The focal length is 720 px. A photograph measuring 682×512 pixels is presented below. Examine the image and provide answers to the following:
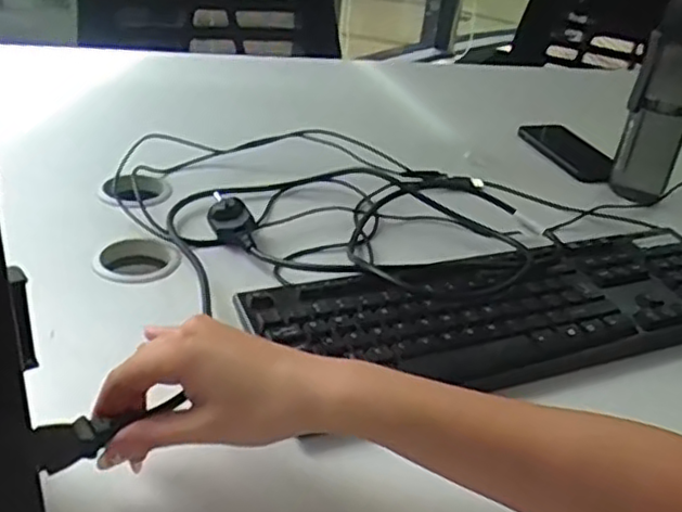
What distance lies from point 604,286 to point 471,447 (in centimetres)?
28.7

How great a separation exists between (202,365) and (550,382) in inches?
10.73

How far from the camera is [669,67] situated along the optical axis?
713mm

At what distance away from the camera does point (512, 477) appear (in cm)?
36.7

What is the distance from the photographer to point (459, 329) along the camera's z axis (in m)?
0.522

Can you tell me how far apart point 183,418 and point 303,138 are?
1.498ft

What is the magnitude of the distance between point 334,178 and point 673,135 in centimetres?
38.8

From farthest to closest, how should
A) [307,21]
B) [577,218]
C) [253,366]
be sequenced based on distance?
[307,21], [577,218], [253,366]

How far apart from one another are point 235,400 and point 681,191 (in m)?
0.640

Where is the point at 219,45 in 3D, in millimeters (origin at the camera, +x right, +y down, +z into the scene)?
(-215, -374, 1294)

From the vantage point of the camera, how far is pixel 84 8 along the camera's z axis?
119.8 centimetres

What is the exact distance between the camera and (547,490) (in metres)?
0.364

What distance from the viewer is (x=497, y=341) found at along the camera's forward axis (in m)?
0.520

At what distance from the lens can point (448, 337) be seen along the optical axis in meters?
0.513

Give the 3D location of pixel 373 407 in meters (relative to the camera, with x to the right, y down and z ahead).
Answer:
(0.016, 0.076, 0.362)

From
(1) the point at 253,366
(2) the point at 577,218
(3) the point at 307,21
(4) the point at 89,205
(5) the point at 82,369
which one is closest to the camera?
(1) the point at 253,366

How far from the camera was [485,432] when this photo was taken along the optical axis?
14.30 inches

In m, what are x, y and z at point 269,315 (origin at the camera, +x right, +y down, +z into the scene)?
(-0.050, 0.042, 0.515)

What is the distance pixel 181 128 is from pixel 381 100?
0.942ft

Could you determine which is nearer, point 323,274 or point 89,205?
point 323,274

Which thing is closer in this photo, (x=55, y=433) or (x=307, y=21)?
(x=55, y=433)

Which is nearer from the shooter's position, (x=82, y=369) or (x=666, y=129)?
(x=82, y=369)

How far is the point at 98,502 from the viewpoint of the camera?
39.6 cm
